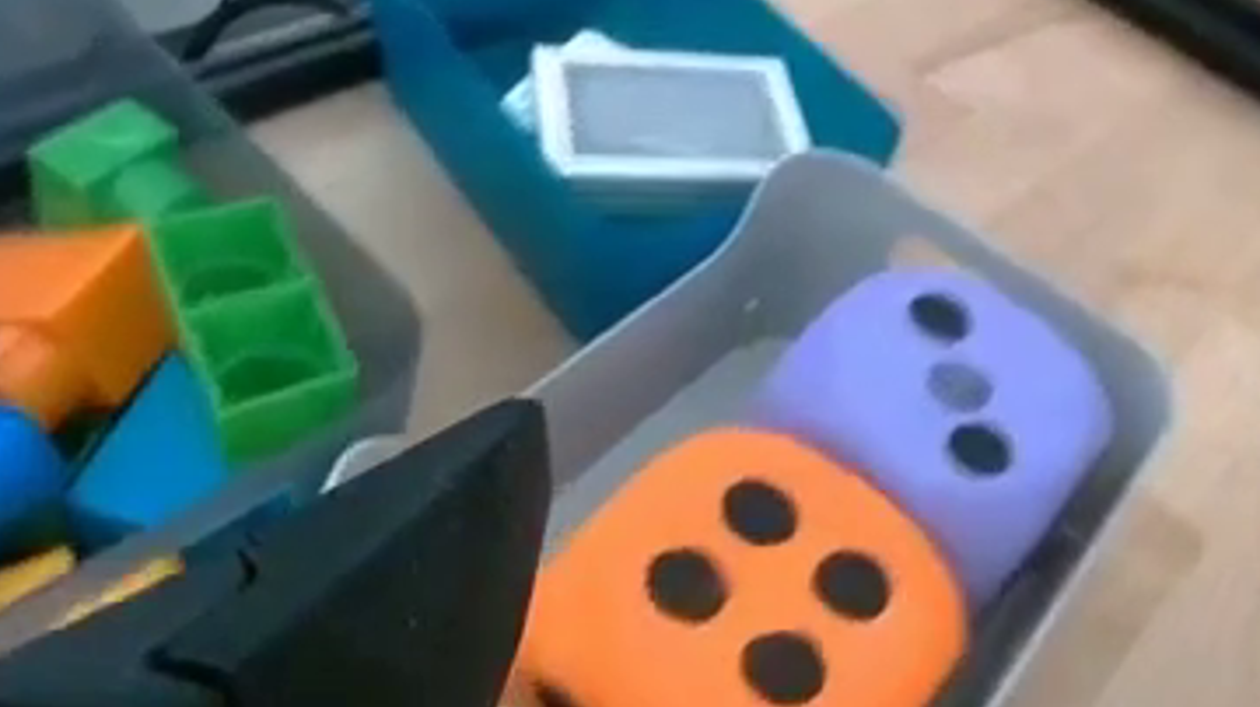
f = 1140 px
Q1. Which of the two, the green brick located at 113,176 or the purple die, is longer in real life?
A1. purple die

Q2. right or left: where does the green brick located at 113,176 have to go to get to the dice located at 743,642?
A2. right

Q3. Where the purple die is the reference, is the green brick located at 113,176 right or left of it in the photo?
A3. left

